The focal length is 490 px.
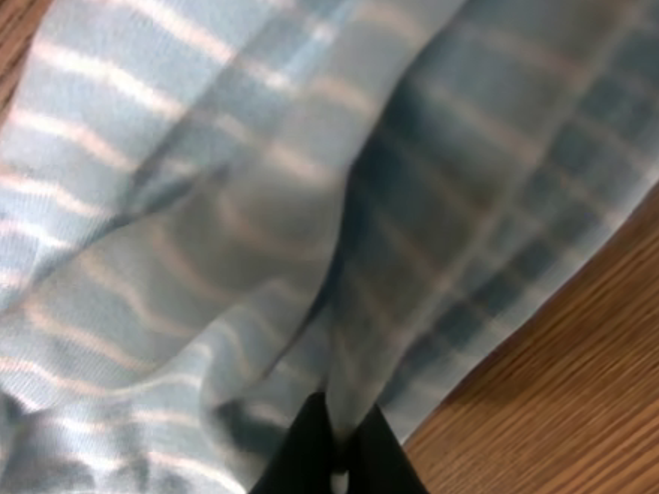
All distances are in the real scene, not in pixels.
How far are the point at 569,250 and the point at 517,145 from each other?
1.02 inches

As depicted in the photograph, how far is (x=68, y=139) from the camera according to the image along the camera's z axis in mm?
73

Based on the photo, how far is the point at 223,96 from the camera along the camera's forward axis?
7.4 centimetres

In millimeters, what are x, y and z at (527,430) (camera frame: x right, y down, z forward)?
(51, 47, 123)

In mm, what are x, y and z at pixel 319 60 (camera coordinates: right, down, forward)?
(-1, -28, 73)

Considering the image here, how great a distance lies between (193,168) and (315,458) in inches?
1.91

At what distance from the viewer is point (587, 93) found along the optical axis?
8.2cm

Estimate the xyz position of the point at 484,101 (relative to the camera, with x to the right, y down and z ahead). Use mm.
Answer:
(26, -25, 81)

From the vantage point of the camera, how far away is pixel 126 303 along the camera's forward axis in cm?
8.2

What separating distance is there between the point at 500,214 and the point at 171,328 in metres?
0.063

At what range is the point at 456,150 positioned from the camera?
8.4 centimetres

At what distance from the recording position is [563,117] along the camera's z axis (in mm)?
84

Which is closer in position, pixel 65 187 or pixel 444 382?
pixel 65 187

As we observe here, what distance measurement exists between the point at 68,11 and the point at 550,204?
84mm

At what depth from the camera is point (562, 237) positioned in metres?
0.094

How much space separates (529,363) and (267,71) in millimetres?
88

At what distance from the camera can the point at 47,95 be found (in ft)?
0.228

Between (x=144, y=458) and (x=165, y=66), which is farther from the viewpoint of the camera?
(x=144, y=458)

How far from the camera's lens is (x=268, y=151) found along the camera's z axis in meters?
0.079

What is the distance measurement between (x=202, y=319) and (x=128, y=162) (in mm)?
30

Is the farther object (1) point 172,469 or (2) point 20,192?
(1) point 172,469
